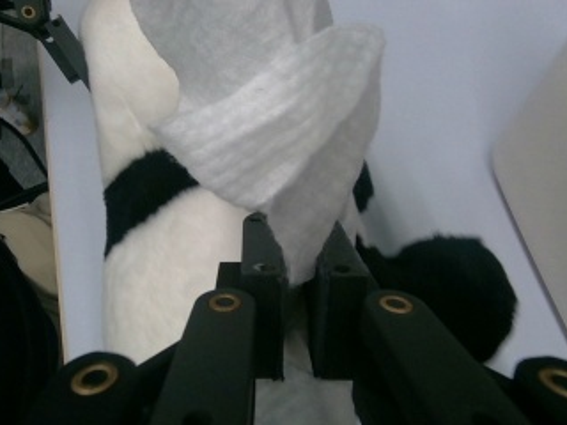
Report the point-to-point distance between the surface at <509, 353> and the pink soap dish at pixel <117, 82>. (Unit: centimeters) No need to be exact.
No pink soap dish in view, so I can't say.

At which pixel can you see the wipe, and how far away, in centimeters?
<282, 151>, 9cm

